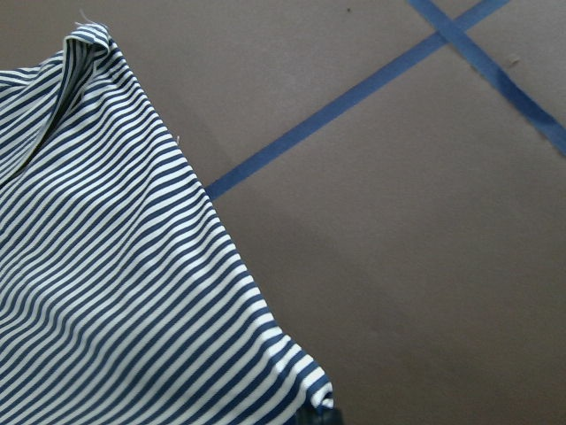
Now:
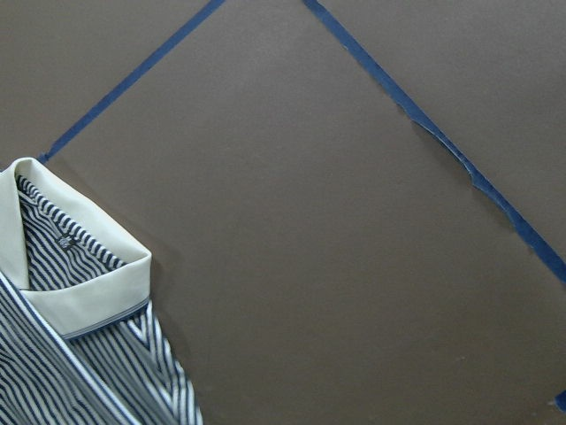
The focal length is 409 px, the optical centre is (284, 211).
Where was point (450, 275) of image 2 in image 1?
out of view
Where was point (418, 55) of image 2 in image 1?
out of view
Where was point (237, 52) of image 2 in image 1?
[385, 168]
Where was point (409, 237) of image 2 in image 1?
out of view
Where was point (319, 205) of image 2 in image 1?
out of view
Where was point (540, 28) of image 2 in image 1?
out of view
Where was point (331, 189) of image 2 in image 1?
out of view
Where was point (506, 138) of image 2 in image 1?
out of view
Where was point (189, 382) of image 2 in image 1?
out of view
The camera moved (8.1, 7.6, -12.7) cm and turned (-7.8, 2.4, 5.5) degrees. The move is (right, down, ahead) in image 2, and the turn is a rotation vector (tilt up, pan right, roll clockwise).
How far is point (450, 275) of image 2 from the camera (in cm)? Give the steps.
Match in image 1: out of view, so can't triangulate
Estimated depth: about 28.6 cm
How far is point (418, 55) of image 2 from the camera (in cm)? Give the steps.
Match in image 1: out of view, so can't triangulate
Estimated depth: about 31.0 cm
